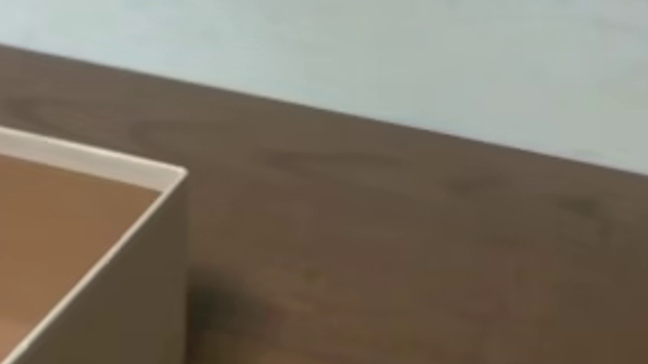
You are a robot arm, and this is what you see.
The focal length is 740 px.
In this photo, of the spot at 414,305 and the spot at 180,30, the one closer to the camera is the spot at 414,305.
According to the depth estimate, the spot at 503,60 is 56.5 cm from the camera.
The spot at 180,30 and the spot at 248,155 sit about 14.6 cm from each other.
